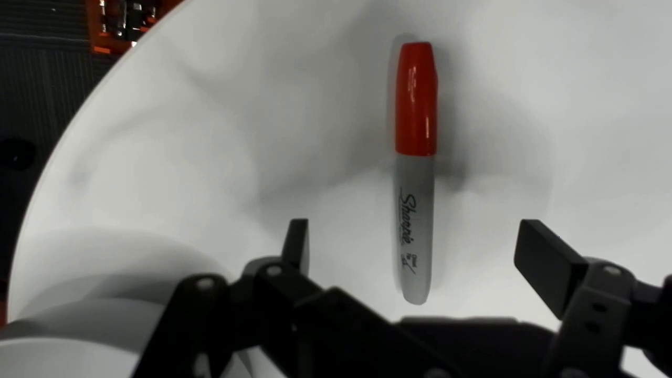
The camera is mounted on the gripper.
**What's the actual width across the red cap? Answer in m. Leave out the unit.**
0.019

**What depth would a depth sensor at the camera report for the red cap? Answer in m. Leave out the unit.**
0.173

**What's the biggest dimension of the red cap? Answer in m. Leave out the unit.**
0.051

